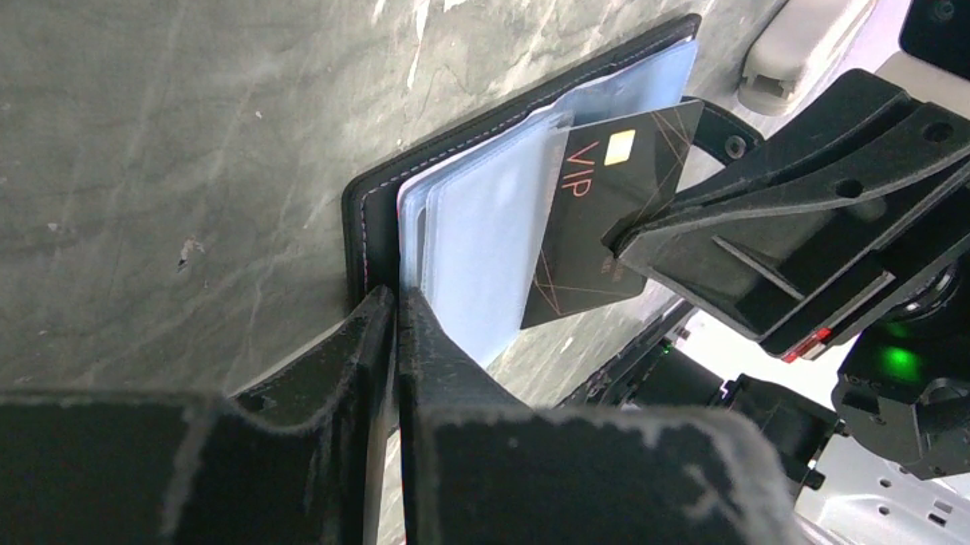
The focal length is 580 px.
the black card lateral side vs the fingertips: right
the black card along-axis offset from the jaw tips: 4.7 cm
